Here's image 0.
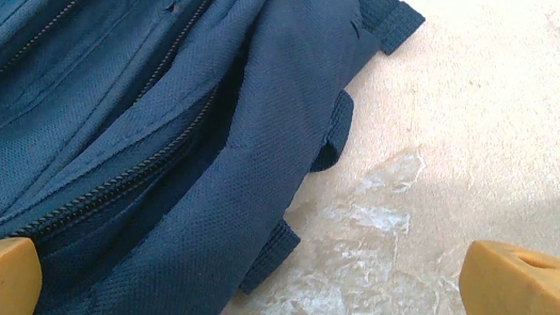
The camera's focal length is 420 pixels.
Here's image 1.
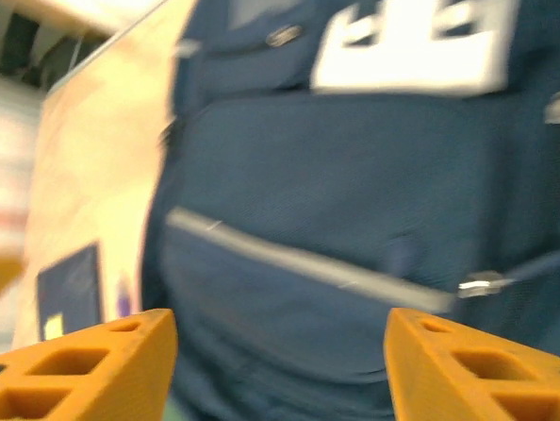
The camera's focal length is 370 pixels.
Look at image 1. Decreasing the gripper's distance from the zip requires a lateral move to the right.
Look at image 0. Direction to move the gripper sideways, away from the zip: right.
